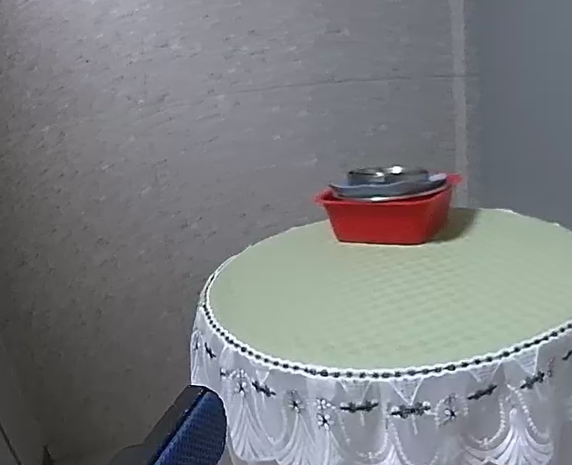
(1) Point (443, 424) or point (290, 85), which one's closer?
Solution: Point (443, 424) is in front.
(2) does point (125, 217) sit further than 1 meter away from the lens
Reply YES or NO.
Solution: YES
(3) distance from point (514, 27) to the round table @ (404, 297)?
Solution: Close to 1.27 meters.
